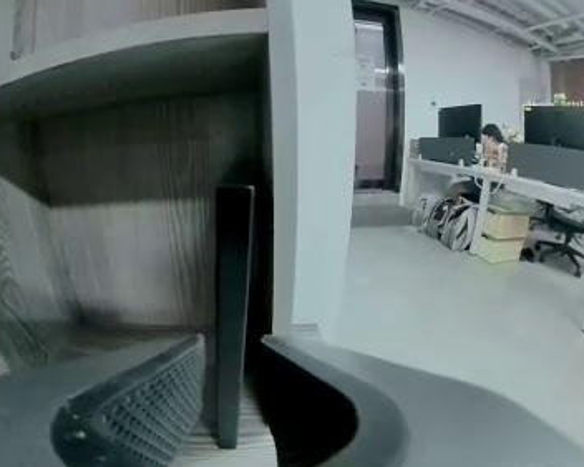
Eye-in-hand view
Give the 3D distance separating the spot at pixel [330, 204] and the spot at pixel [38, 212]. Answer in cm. 32.7 cm
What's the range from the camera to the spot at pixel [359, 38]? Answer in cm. 267.3 cm
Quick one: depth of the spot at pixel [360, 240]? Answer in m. 2.651 m
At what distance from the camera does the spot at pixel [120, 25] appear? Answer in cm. 16.0 cm
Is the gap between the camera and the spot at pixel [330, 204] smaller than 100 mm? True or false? False
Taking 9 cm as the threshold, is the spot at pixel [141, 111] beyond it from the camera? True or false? True
